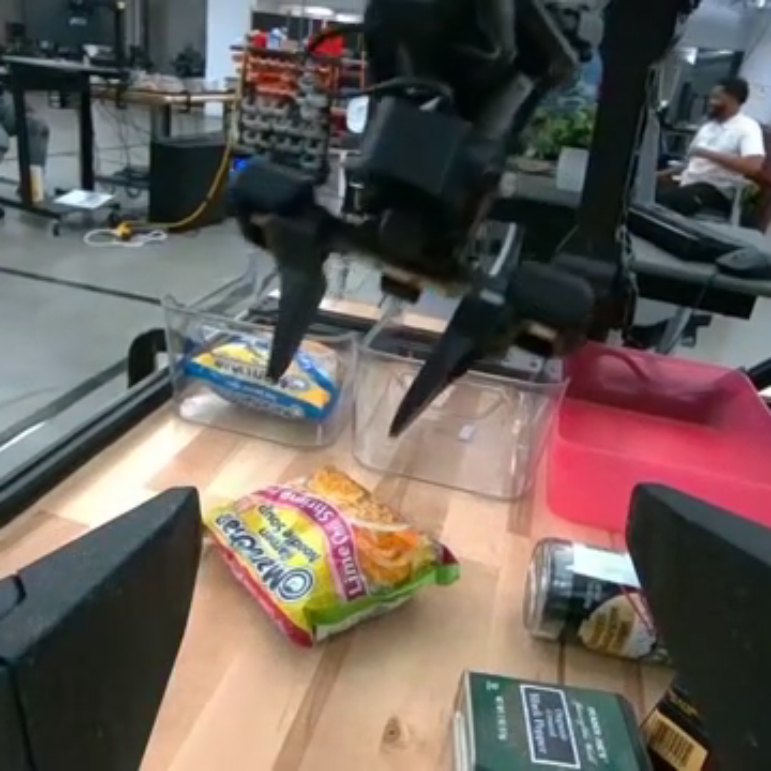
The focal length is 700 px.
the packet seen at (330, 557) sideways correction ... 2.4 centimetres left
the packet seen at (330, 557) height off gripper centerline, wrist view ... 17.0 centimetres down
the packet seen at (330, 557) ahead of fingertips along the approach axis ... 24.6 centimetres
